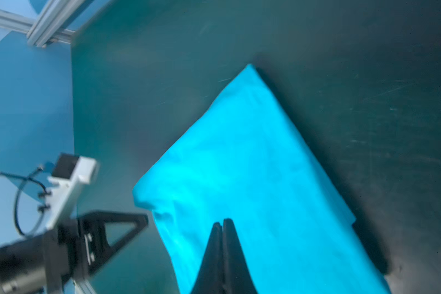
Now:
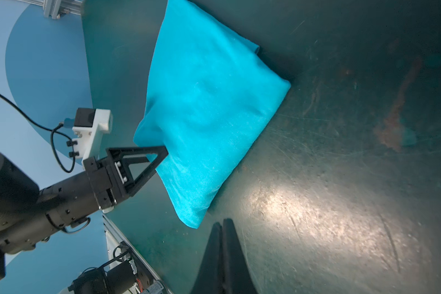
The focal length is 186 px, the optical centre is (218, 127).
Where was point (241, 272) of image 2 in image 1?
on the gripper
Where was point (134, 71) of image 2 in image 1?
[135, 134]
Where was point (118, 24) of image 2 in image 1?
[119, 77]
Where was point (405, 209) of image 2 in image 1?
out of view
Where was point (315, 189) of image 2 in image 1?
out of view
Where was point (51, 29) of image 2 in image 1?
[35, 58]
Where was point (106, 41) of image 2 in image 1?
[102, 87]
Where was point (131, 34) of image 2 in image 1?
[135, 96]
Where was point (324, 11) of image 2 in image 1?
[373, 183]
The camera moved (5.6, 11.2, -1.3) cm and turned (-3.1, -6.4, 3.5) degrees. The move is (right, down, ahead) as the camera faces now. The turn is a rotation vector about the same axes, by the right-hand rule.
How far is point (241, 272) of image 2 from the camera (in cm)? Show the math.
Same point in image 1: it moves with the camera, so can't triangulate
Depth by eye ≈ 6.3 cm
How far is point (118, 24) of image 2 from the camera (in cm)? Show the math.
Same point in image 1: (119, 77)
Lens distortion: small, but non-square pixels can throw off triangulation
Depth by eye ≈ 42.2 cm
